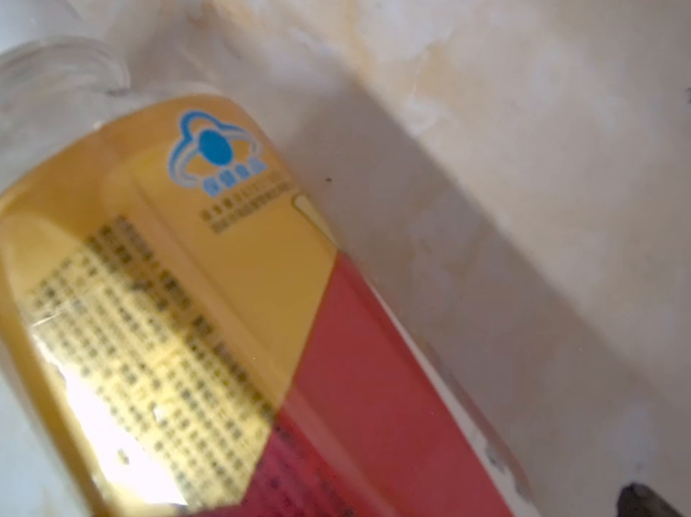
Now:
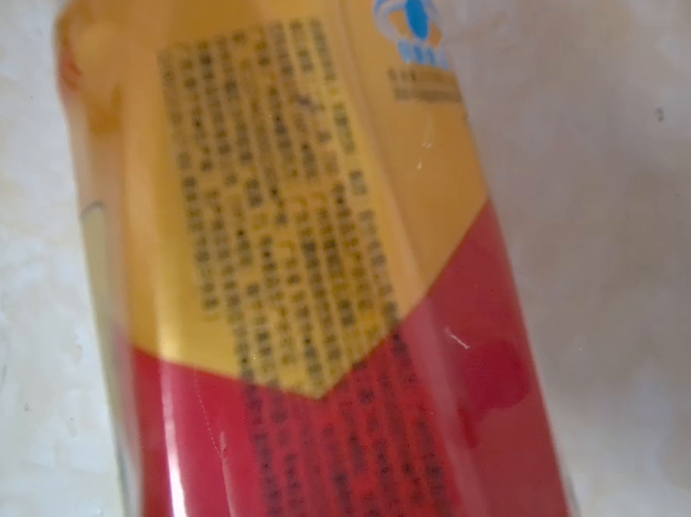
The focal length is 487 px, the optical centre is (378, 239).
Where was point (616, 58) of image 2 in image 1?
[648, 18]
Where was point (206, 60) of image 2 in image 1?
moved
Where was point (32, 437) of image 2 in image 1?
out of view
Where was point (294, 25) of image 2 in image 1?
moved
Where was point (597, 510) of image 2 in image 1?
out of view
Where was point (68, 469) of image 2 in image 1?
out of view
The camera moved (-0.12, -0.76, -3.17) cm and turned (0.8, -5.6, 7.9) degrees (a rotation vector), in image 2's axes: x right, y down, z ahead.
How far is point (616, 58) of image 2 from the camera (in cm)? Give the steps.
Match in image 1: (648, 18)
Lens distortion: small, but non-square pixels can throw off triangulation
Depth by eye ≈ 14.2 cm
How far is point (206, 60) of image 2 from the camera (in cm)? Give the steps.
Match in image 1: it moved, so can't triangulate
Depth by eye ≈ 5.7 cm
